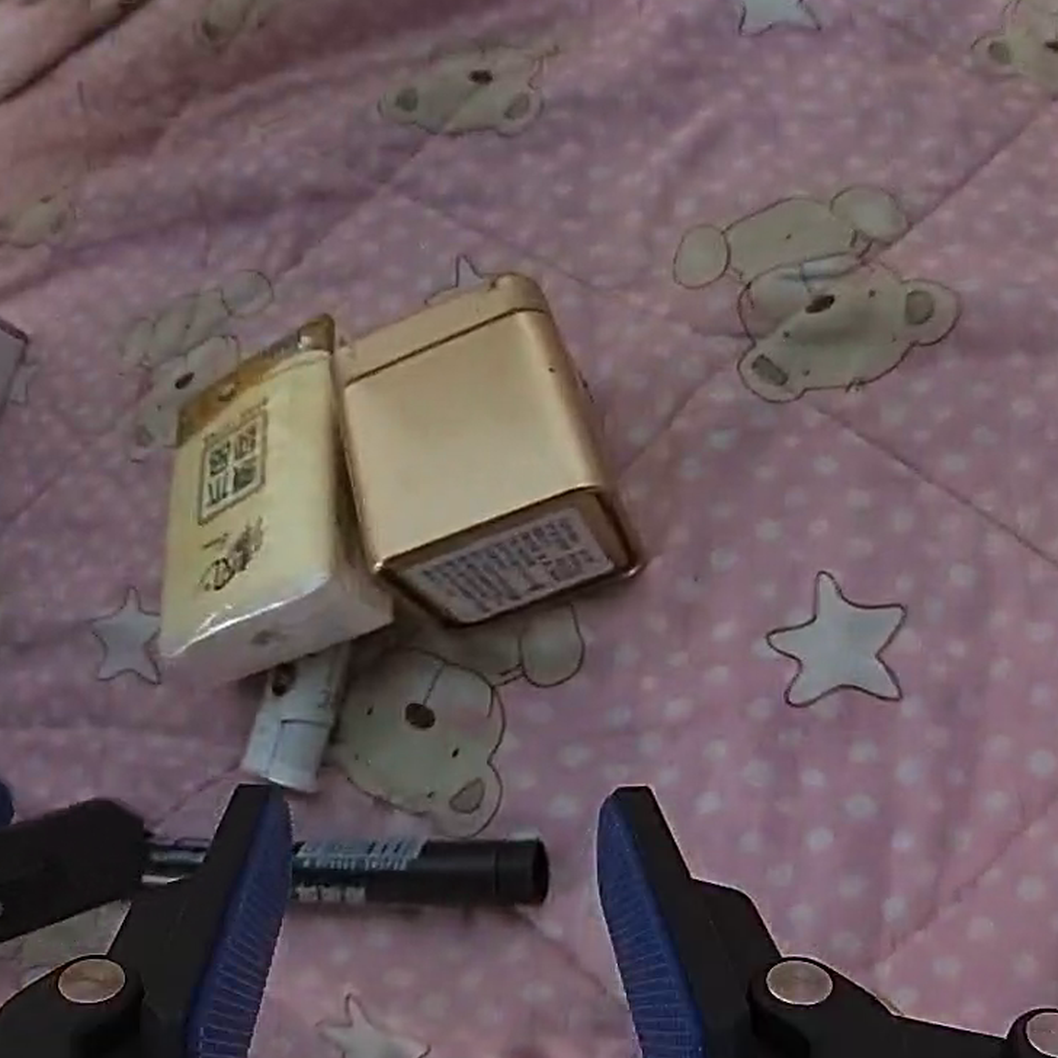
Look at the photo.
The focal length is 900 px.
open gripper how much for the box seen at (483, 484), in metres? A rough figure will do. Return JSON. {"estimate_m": 0.05}
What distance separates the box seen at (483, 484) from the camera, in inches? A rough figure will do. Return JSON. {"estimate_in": 6}
